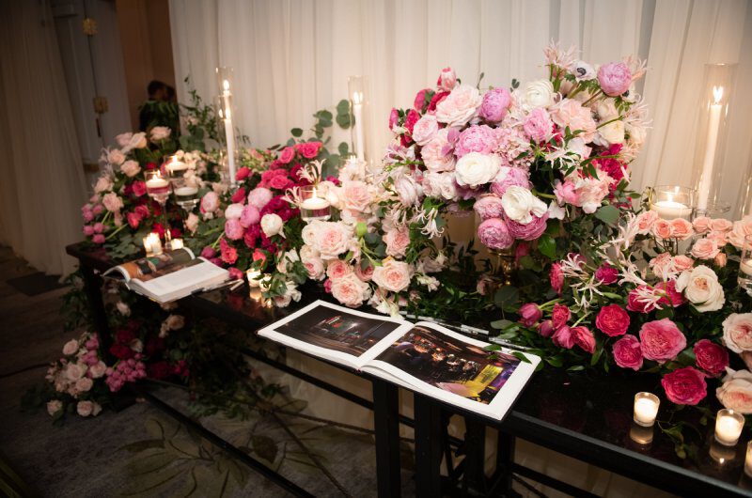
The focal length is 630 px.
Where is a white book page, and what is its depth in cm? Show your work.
Location: (455, 369)
Edges: (370, 362), (524, 384)
Size in the image = √((524 − 370)² + (384 − 362)²) = 156 px
Real size ≈ 31.2 cm
Distance from the camera = focal length × real size / size in the image = 630 × 31.2 / 156 = 126.0 cm
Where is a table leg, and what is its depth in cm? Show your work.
Location: (97, 307)
Edges: (86, 265), (108, 355)
Size in the image = √((108 − 86)² + (355 − 265)²) = 93 px
Real size ≈ 35.0 cm
Distance from the camera = focal length × real size / size in the image = 630 × 35.0 / 93 = 237.1 cm
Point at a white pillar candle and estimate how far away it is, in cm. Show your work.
Location: (710, 148)
Edges: (701, 209), (719, 86)
Size in the image = √((719 − 701)² + (209 − 86)²) = 124 px
Real size ≈ 25.6 cm
Distance from the camera = focal length × real size / size in the image = 630 × 25.6 / 124 = 130.1 cm
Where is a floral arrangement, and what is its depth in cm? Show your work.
Location: (519, 152)
Edges: (383, 182), (643, 128)
Size in the image = √((643 − 383)² + (182 − 128)²) = 266 px
Real size ≈ 52.6 cm
Distance from the camera = focal length × real size / size in the image = 630 × 52.6 / 266 = 124.6 cm
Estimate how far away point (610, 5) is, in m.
1.498
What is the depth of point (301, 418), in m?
2.461
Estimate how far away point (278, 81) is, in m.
2.373
